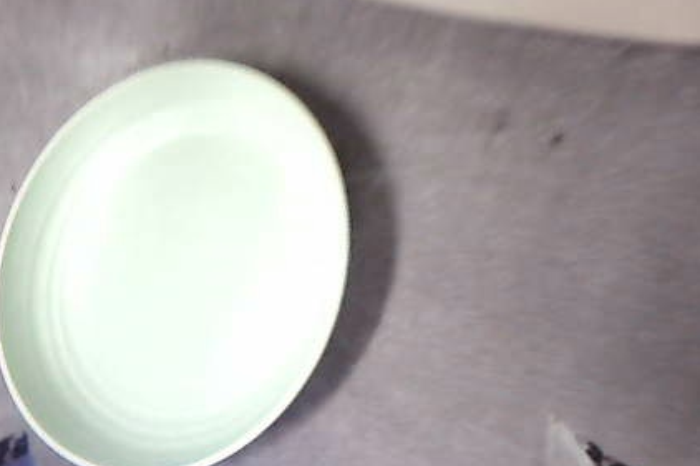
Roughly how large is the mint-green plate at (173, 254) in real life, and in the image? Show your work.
True size ~ 19.5 cm
Opposite edges: (80, 465), (263, 74)
Size in the image = sqrt((263 - 80)**2 + (465 - 74)**2) = 432 px
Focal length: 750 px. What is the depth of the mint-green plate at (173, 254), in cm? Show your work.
Depth = focal length * true size / size in the image = 750 * 19.5 / 432 = 33.9 cm
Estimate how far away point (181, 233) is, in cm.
36.4
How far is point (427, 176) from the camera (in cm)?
31.7
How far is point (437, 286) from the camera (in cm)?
30.6
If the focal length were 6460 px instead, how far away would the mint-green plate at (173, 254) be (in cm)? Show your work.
Depth = focal length * true size / size in the image = 6460 * 19.5 / 432 = 291.6 cm
